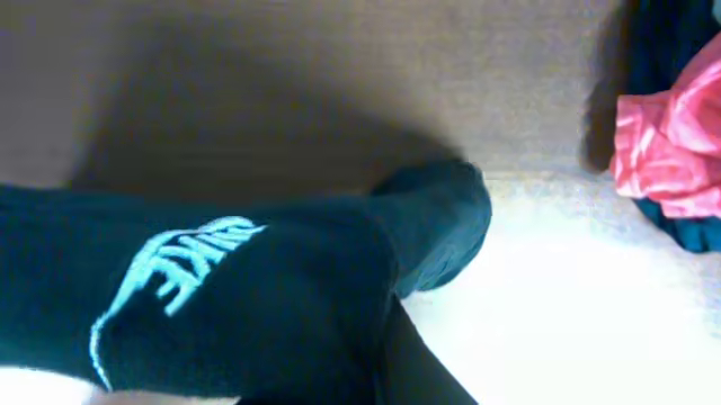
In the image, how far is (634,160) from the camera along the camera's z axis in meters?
0.312

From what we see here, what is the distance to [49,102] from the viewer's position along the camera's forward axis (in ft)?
1.341

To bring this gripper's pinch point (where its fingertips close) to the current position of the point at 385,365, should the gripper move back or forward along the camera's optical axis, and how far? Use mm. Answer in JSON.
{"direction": "back", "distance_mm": 38}

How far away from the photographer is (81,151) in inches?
16.16

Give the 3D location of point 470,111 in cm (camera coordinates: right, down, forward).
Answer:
(11.2, -8.8, 36.1)

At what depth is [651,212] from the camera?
344mm

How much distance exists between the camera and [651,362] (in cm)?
36.6

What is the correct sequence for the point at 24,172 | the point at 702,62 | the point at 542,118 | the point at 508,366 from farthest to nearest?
the point at 24,172, the point at 508,366, the point at 542,118, the point at 702,62

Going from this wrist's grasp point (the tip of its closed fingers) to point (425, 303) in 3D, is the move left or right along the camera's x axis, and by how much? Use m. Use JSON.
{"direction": "right", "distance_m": 0.072}

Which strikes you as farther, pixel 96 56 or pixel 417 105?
pixel 96 56

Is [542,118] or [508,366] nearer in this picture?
[542,118]

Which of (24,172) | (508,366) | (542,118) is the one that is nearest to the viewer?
(542,118)

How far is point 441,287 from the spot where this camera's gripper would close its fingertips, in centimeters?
30.5

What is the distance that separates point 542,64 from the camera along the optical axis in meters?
0.350

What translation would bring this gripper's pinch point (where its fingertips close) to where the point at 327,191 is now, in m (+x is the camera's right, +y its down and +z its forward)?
(-0.031, -0.045, 0.291)

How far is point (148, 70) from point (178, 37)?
0.161ft

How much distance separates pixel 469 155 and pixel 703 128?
17.8 centimetres

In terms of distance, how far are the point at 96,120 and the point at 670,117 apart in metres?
0.553

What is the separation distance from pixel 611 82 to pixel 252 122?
0.355 m

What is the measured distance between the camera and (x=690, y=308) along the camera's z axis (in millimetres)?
357

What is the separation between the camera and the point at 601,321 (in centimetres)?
36.7

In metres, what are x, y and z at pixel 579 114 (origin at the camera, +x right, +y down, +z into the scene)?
(0.215, -0.084, 0.350)

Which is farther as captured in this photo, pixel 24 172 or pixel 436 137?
pixel 24 172

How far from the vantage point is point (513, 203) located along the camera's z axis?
366 mm

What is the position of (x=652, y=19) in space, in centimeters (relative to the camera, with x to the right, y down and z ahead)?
(26.0, -16.0, 31.9)

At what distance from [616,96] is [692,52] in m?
0.059

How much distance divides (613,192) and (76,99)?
57.7 centimetres
